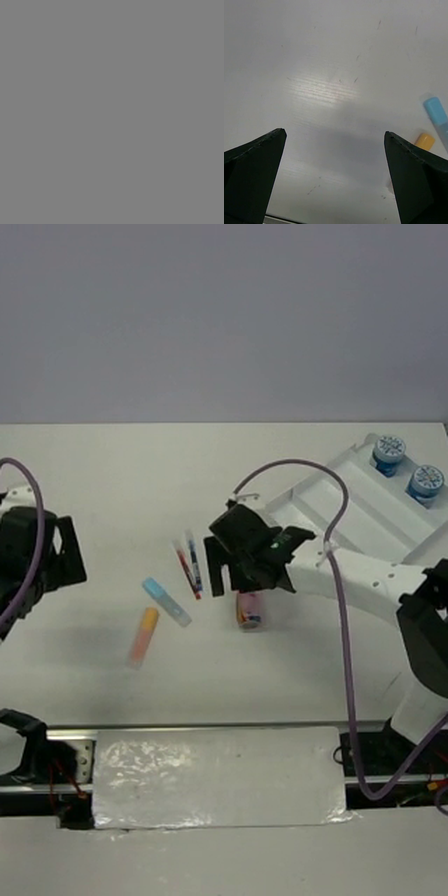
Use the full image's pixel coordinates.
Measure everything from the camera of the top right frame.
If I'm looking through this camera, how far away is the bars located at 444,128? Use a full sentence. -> By my estimate, the bars located at 444,128 are 30.2 centimetres from the camera.
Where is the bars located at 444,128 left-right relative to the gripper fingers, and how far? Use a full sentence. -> Measured sideways from the fingers, the position of the bars located at 444,128 is 17.6 centimetres right.
